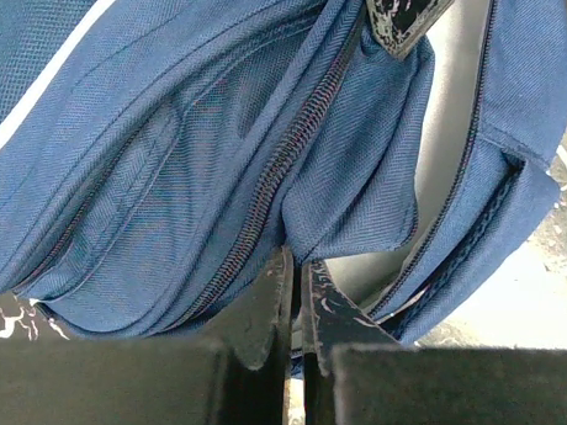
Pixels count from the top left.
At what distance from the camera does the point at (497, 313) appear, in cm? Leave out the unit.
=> 26.2
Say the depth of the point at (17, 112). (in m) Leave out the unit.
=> 0.209
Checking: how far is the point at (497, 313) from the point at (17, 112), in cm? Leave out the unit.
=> 25.8
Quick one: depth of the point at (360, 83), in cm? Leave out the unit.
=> 19.8
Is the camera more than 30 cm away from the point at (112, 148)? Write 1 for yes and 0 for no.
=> 0
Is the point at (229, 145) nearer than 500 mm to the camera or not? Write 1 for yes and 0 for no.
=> 1
